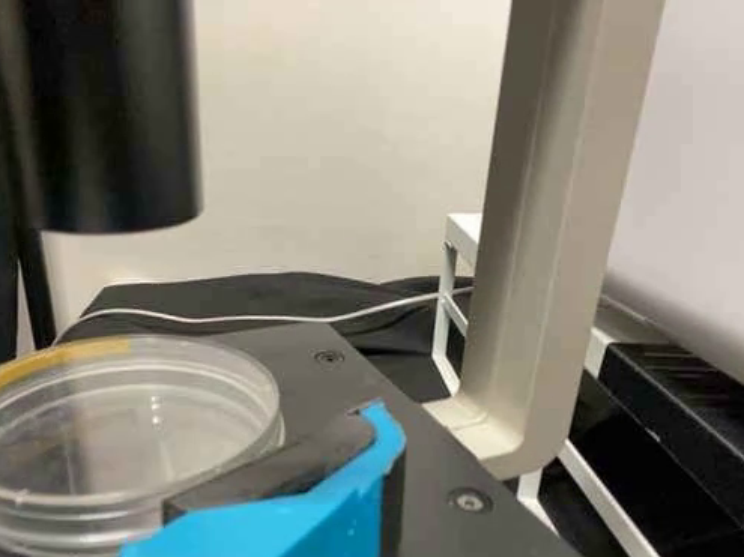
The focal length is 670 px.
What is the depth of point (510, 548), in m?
0.170
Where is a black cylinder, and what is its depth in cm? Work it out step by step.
Position in the image: (95, 74)
Opposite edges: (7, 118), (195, 109)
Span in the image = sqrt((195 - 7)^2 + (118 - 109)^2) = 188 px
True span ≈ 3.9 cm
Distance from the camera = focal length * true span / span in the image = 670 * 3.9 / 188 = 13.9 cm
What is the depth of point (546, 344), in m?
0.216
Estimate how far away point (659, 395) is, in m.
0.296
